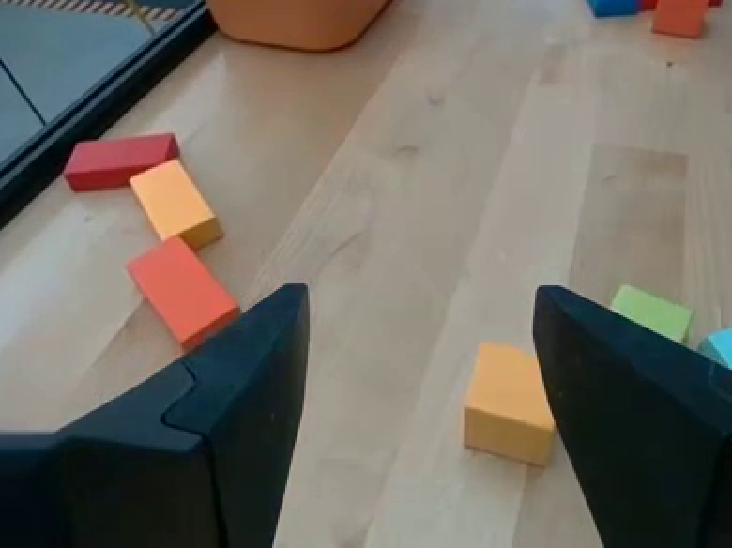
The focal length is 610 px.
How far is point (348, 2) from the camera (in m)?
0.41
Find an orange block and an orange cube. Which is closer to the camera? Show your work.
Orange block: at (179, 213), depth ≈ 31.2 cm
Orange cube: at (684, 2), depth ≈ 39.4 cm
Depths: 31.2 < 39.4
Closer to the camera: orange block
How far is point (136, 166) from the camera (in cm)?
34.5
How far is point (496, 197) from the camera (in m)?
0.32
